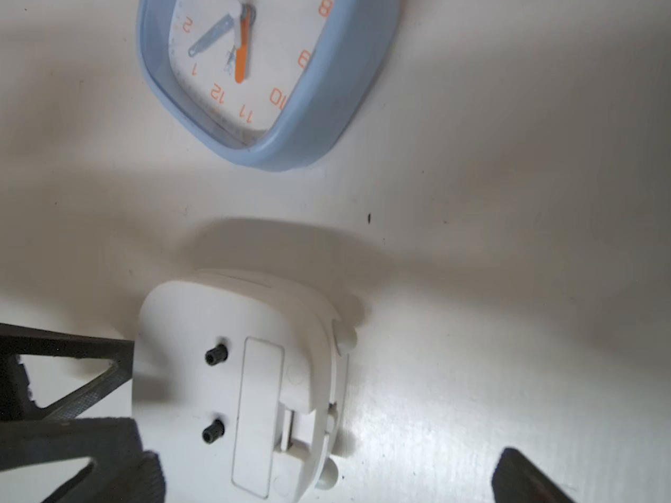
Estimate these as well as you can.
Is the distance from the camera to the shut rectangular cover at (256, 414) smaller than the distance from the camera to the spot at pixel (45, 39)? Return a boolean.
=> true
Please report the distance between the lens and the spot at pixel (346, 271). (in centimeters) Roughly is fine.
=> 16 cm
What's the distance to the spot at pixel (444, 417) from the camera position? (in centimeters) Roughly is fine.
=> 15 cm
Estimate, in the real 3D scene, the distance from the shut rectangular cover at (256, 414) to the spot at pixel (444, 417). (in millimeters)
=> 77 mm
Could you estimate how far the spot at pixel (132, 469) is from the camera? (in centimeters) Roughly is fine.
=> 8 cm
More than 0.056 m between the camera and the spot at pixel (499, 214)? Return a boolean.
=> true
